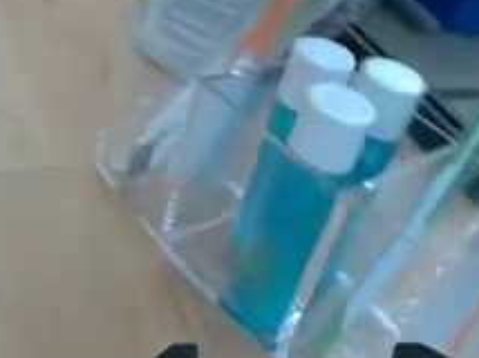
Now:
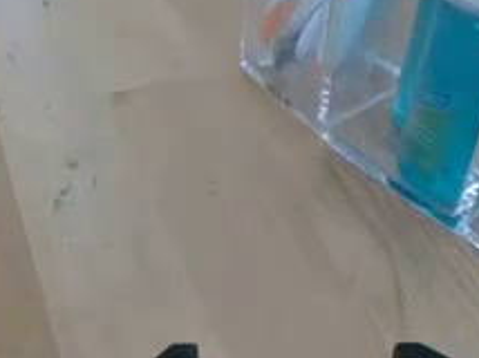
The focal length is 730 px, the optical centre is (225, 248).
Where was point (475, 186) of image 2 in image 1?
[297, 316]
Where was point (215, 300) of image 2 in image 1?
out of view
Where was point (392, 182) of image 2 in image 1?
[222, 302]
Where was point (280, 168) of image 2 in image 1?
[119, 274]
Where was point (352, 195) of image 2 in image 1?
[184, 310]
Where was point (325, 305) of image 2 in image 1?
out of view
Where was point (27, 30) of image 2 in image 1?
out of view
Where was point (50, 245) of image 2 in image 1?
out of view
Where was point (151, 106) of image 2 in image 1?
out of view
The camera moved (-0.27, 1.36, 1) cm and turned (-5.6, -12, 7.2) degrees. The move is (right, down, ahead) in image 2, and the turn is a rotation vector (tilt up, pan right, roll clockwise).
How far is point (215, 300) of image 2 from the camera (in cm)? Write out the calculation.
In image 1: out of view, so can't triangulate
Estimated depth ≈ 23.3 cm
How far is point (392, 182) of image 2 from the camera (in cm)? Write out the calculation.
In image 1: (222, 302)
Lens distortion: small
Corrected for the turn = (222, 302) rotated by (5.6, 12, -7.2) degrees = (379, 221)
Disparity in y = 221 - 182 = 39 px
Pixels from centre = 221 - 248 = -27 px
Depth = (focal length × move down - pixels from centre × move ahead) / disparity = (730 × 1.36 - (-27) × 1) / 39 = (992.8 - (-27)) / 39 = 1019.8 / 39 = 26.1 cm
